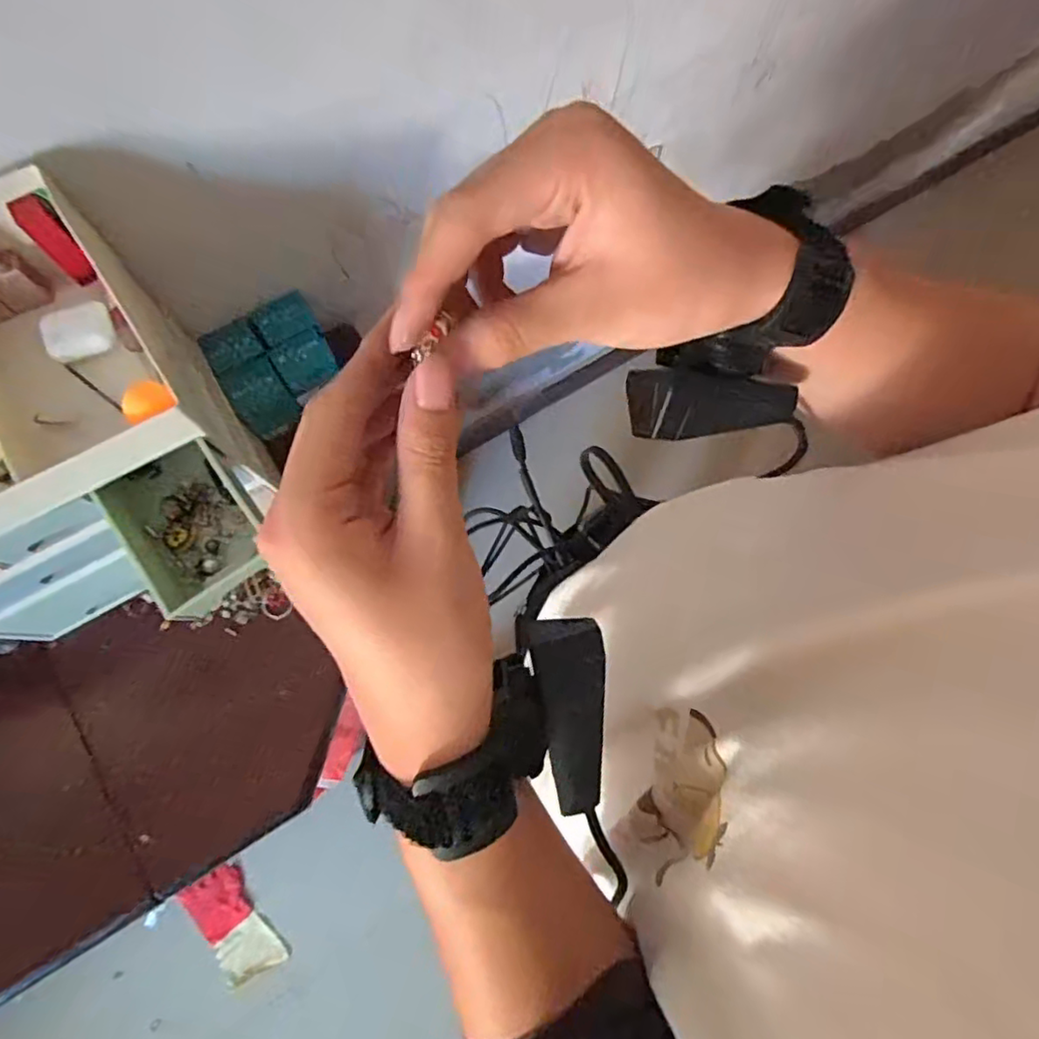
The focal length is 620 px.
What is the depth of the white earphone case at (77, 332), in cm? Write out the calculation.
Edges: (42, 342), (112, 322)
Real span ≈ 5.8 cm
Span in pixels = sqrt((112 - 42)^2 + (342 - 322)^2) = 73 px
Distance from the camera = focal length * real span / span in pixels = 620 * 5.8 / 73 = 49.3 cm
